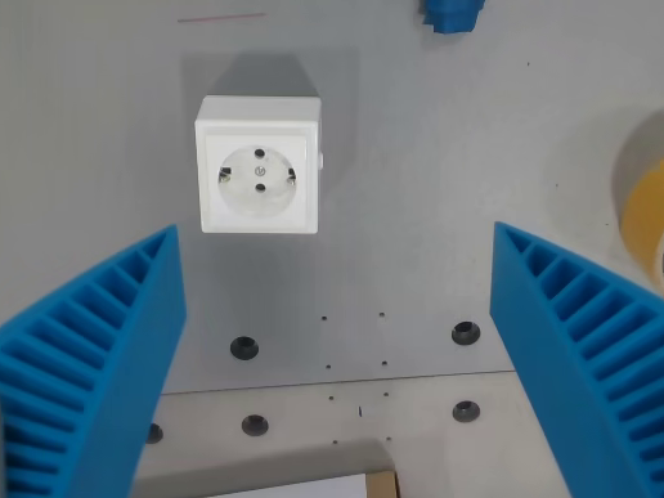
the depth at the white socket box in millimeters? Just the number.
406
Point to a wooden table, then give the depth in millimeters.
not found
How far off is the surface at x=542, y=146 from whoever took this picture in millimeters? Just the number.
440
